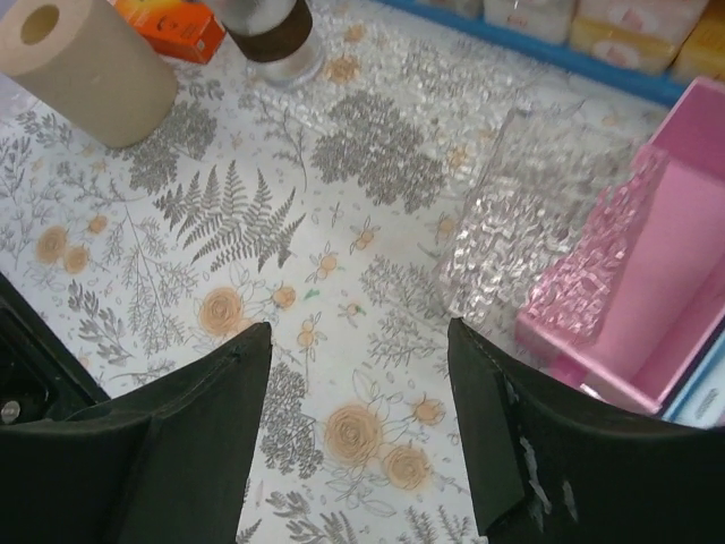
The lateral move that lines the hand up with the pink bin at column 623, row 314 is 165 mm to the right.
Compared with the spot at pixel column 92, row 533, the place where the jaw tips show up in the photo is higher.
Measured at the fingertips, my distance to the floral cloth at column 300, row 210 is 238 mm.
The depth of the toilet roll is 351 mm.
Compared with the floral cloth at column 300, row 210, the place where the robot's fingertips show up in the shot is lower.
